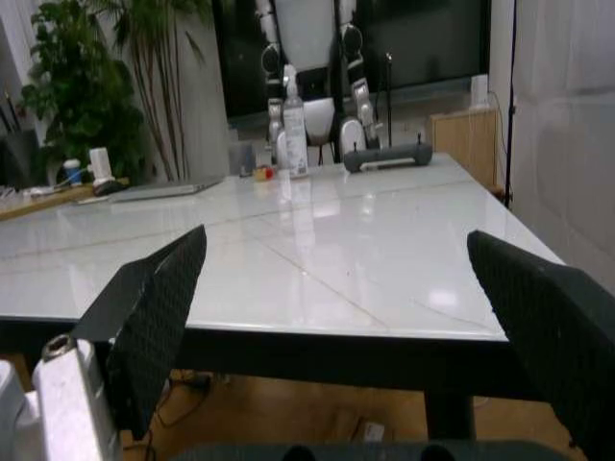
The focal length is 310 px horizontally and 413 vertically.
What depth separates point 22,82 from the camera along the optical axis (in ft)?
8.60

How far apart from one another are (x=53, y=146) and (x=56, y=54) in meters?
0.56

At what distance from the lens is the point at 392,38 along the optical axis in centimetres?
215.7

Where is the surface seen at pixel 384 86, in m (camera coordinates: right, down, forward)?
(0.571, -0.800, 2.240)

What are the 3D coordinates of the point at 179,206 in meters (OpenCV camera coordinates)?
(-0.298, -0.051, 0.729)

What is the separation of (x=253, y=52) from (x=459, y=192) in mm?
2315

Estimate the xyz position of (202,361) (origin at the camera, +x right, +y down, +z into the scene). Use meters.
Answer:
(-0.096, 0.088, 0.288)

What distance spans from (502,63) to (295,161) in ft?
6.20

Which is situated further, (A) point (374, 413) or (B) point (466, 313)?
(A) point (374, 413)

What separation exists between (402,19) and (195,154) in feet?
6.47

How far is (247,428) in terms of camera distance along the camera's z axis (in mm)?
1276

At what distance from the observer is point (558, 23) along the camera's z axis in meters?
1.27

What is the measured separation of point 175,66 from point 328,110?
212.0 centimetres

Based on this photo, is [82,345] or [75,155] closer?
[82,345]

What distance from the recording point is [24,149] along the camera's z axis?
8.950ft

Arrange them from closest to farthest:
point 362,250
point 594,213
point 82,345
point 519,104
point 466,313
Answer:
point 82,345 < point 466,313 < point 362,250 < point 594,213 < point 519,104

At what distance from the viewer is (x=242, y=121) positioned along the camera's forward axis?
2.59 m

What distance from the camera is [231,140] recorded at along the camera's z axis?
2808 mm

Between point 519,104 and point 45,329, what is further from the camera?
point 519,104

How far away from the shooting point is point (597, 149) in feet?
3.50

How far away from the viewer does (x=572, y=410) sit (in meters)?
0.08

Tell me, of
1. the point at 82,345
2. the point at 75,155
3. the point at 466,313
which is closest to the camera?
the point at 82,345

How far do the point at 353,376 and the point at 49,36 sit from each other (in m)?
3.35
